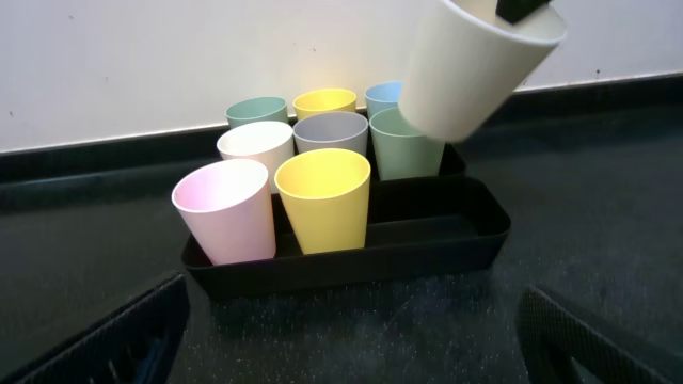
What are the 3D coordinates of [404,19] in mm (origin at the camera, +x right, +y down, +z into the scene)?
(88, -215, 427)

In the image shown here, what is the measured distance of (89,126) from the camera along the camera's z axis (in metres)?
0.48

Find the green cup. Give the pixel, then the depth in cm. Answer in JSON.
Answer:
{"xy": [406, 144], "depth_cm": 32.0}

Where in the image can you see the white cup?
[256, 144]

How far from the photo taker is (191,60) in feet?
1.46

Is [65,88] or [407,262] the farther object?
[65,88]

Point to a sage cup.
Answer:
(256, 112)

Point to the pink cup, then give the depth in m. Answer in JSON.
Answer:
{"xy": [223, 208], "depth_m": 0.245}

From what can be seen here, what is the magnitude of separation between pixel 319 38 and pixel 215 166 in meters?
0.24

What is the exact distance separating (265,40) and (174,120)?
17.3 centimetres

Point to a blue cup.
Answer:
(385, 95)

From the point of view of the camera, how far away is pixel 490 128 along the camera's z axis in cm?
49.5

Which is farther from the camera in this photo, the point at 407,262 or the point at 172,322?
the point at 407,262

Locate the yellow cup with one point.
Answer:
(323,197)

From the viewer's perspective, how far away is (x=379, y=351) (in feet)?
0.78

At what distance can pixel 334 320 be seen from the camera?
0.858 ft

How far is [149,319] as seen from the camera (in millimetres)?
81

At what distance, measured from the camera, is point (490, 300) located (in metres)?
0.26

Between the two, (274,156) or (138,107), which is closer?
(274,156)

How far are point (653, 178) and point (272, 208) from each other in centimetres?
40.2

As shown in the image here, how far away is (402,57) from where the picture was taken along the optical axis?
451mm

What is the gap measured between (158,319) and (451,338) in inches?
8.34

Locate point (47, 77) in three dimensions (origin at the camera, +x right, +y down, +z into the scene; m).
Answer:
(-0.372, -0.150, 0.445)
